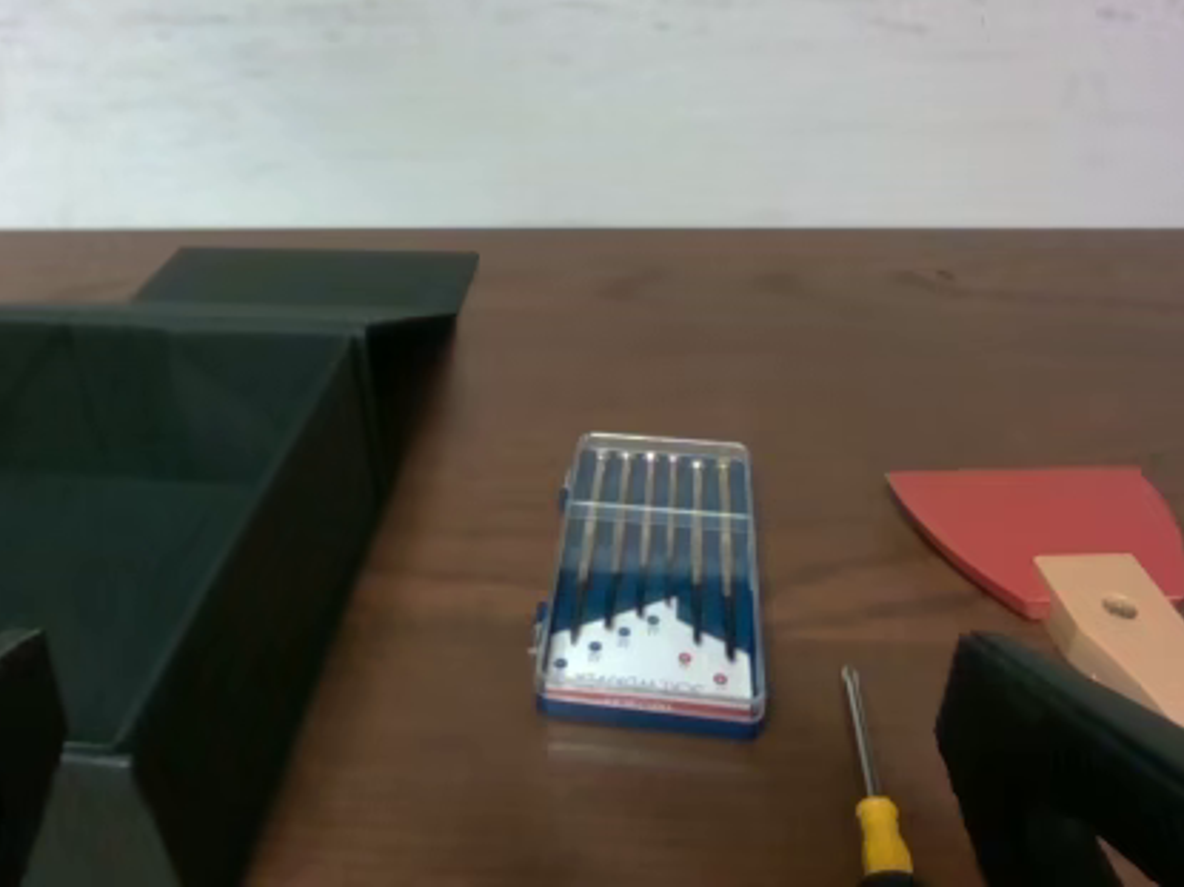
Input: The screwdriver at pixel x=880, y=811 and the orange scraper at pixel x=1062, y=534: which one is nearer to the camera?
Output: Pretty sure it's the screwdriver.
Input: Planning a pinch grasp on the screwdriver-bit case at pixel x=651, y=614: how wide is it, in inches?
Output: 2.7 inches, roughly.
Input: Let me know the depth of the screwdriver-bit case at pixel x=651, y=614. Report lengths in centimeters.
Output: 31.3 centimeters, roughly.
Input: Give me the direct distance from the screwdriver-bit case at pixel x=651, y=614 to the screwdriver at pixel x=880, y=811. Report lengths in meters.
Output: Estimated: 0.091 meters.
